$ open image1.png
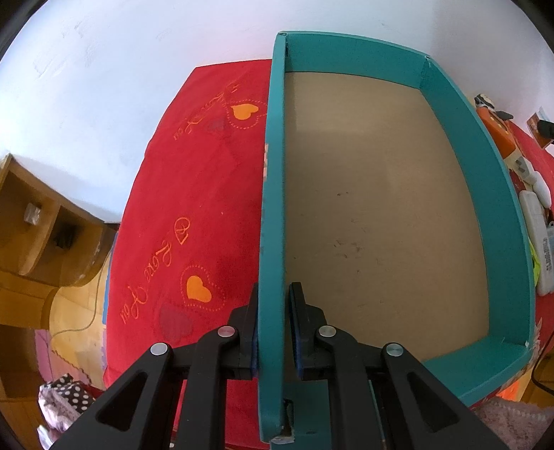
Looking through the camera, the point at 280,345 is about 7.3 centimetres away.
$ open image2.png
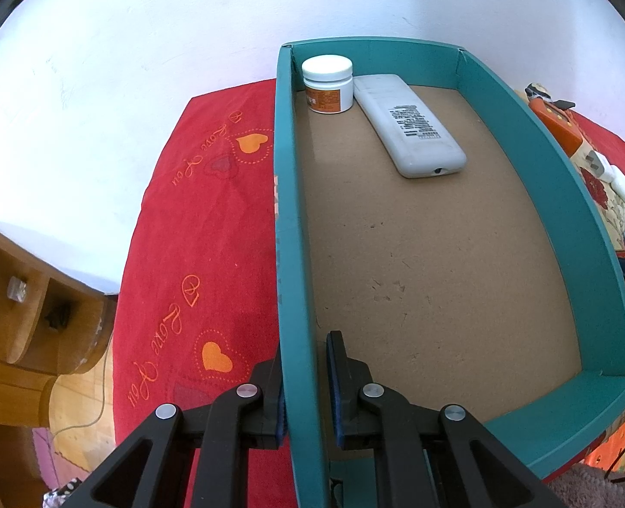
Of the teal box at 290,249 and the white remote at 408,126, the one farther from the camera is the white remote.
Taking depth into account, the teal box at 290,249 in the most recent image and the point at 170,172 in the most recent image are 16.6 centimetres apart.
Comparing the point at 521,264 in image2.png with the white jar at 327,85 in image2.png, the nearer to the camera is the point at 521,264 in image2.png.
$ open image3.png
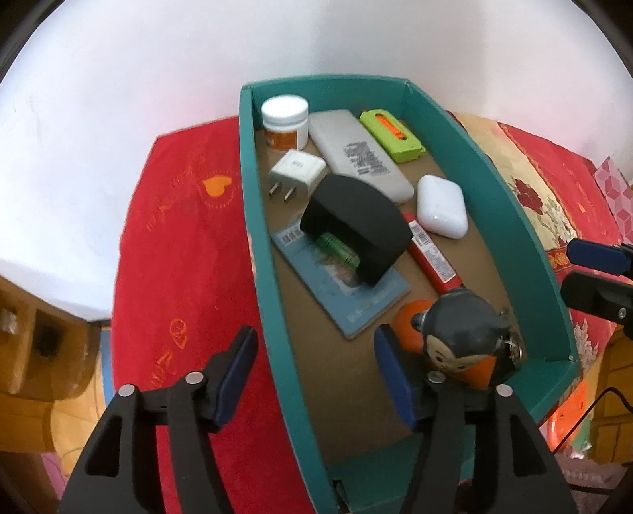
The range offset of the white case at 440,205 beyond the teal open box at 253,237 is 5.7 centimetres.
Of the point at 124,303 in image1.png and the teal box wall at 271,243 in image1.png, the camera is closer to the teal box wall at 271,243 in image1.png.
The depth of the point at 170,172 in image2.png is 19.8 centimetres.
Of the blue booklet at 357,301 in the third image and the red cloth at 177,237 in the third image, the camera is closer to the blue booklet.
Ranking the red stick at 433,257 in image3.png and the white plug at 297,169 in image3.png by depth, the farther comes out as the white plug.
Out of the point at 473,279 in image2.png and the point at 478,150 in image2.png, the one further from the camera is the point at 478,150 in image2.png.
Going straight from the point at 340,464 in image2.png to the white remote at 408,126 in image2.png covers 22.1 centimetres.
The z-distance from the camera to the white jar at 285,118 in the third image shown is 18.2 centimetres.
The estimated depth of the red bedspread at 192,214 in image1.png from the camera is 15.5 centimetres.
